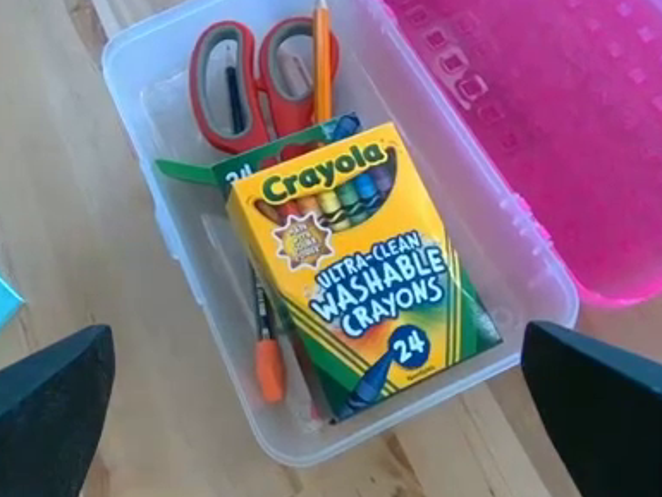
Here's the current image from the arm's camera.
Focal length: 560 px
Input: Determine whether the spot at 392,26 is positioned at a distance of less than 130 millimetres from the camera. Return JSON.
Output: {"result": false}
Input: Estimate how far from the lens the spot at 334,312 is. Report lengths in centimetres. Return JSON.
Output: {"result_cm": 20.2}
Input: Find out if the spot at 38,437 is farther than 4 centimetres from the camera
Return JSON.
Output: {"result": true}
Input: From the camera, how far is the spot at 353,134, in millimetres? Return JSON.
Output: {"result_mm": 243}
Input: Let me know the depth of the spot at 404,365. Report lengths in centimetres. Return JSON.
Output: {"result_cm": 20.3}
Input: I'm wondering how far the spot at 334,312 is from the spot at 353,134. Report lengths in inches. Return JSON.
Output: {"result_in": 3.3}
